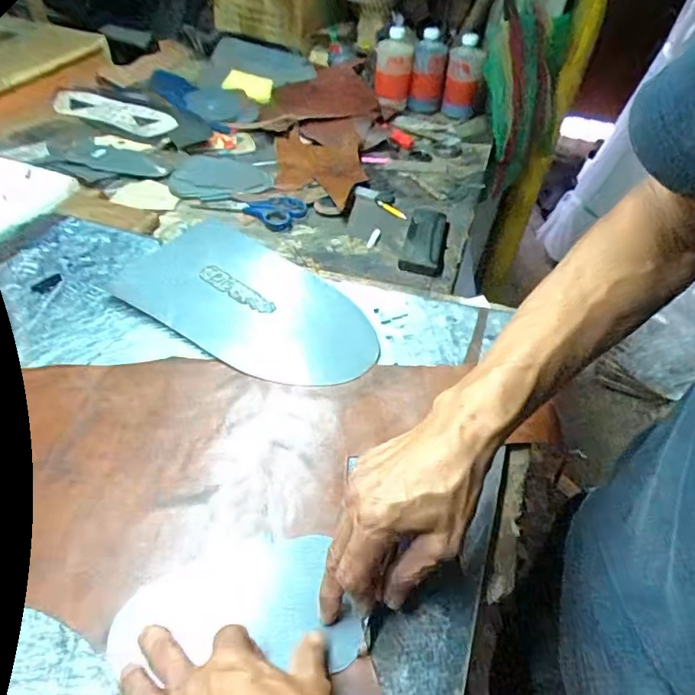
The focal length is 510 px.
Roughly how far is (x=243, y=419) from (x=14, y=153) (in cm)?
70.8

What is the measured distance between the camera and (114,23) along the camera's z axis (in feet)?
4.051

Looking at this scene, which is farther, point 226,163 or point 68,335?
point 226,163

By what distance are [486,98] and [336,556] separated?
1.060 m

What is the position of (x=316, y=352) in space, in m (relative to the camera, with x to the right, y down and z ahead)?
(-0.032, 0.005, 0.524)

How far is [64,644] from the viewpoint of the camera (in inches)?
13.38

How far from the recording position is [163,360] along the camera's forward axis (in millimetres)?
524

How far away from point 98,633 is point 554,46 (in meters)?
1.261

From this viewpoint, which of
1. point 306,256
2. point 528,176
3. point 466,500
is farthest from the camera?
point 528,176

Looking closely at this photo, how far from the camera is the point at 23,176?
29.08 inches

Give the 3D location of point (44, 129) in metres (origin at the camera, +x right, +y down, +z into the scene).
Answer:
(-0.542, -0.390, 0.908)

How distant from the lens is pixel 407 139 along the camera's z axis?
100.3 cm

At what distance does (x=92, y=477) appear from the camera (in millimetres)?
431

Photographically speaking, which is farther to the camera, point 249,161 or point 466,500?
point 249,161

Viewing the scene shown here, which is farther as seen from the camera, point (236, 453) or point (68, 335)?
point (68, 335)

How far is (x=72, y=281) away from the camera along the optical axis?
24.06 inches

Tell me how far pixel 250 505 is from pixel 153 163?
26.00 inches

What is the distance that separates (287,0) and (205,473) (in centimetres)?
107.0

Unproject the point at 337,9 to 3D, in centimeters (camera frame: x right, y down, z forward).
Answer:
(-2.3, -79.8, 119.7)

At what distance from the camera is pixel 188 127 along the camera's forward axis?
946 millimetres

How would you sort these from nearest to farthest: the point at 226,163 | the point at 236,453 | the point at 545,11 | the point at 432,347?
1. the point at 236,453
2. the point at 432,347
3. the point at 226,163
4. the point at 545,11

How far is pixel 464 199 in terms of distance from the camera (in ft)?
2.798

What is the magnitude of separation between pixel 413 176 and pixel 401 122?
0.673 feet
